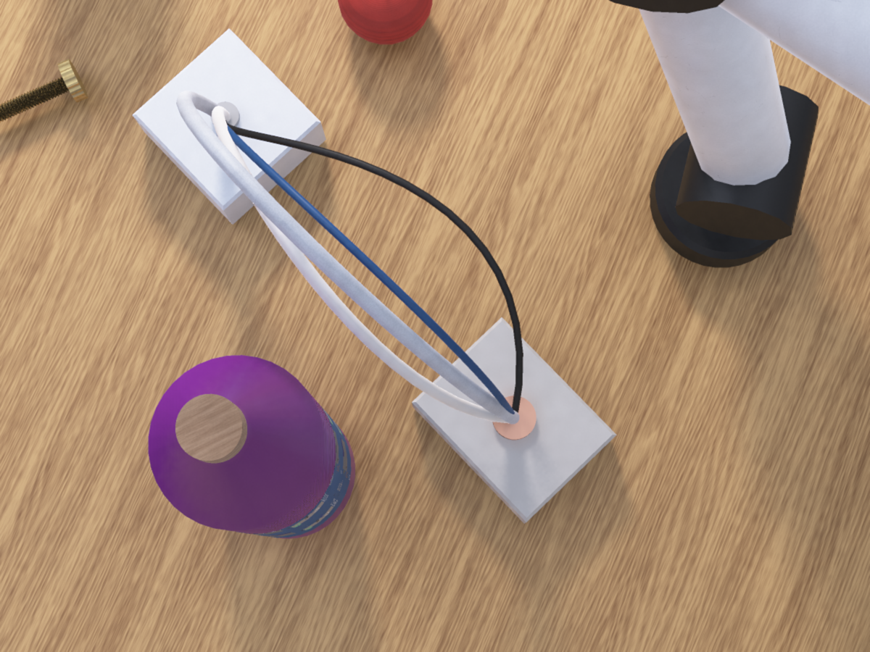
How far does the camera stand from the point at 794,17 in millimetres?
569

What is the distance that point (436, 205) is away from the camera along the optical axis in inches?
32.96

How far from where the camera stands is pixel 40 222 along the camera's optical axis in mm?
979

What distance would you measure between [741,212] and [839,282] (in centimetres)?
15.0

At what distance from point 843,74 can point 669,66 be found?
123 mm

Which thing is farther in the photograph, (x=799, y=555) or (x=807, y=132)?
(x=799, y=555)

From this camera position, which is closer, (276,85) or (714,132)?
(714,132)

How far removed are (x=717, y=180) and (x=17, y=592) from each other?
51.8cm

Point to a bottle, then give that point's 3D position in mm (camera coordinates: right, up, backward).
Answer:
(249,450), at (-86, -58, -667)

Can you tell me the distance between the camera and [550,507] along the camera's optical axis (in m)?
0.94

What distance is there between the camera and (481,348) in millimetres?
927

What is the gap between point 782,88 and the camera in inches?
33.38

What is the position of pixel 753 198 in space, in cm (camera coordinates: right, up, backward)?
(18.6, 7.5, -83.7)

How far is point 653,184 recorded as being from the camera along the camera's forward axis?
0.96 metres

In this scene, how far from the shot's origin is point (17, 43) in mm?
1000

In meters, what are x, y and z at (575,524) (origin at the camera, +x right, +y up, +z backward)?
(0.092, -0.130, -0.940)

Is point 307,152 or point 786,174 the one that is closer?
point 786,174

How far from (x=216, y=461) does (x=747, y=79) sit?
12.43 inches
